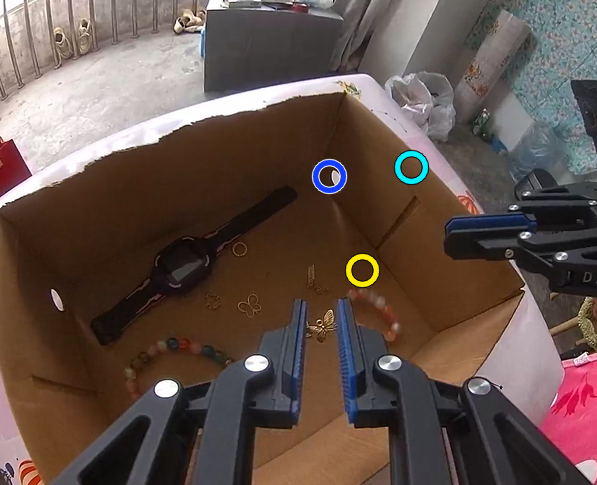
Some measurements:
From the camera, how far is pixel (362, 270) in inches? Approximately 10.5 inches.
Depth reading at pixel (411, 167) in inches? Approximately 7.9 inches.
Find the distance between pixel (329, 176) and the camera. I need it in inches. Approximately 11.5 inches.
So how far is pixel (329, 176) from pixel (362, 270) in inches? Approximately 4.0 inches.
